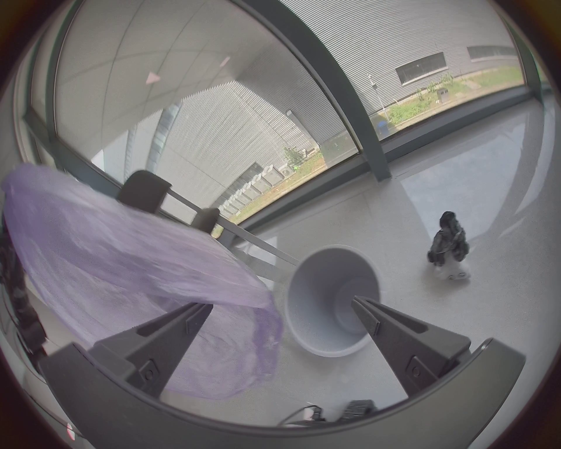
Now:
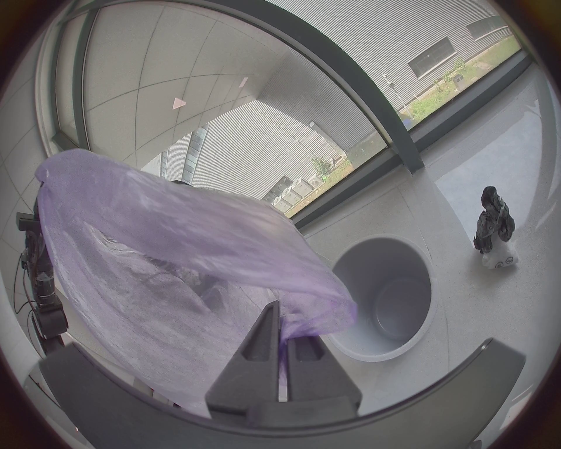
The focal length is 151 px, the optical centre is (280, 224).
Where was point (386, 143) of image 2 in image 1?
[357, 148]
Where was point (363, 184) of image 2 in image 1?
[331, 185]
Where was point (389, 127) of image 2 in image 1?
[361, 135]
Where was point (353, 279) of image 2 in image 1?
[314, 280]
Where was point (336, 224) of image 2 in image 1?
[302, 221]
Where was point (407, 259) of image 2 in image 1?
[362, 268]
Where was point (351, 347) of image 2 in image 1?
[311, 343]
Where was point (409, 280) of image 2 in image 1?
[365, 281]
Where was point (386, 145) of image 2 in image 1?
[357, 150]
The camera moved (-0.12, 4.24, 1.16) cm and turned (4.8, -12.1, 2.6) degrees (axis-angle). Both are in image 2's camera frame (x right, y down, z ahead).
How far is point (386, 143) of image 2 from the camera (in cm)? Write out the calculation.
In image 1: (357, 148)
Lens distortion: too large to triangulate
Depth ≈ 52.5 cm
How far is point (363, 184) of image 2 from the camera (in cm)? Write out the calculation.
In image 1: (331, 185)
Lens distortion: too large to triangulate
Depth ≈ 64.4 cm
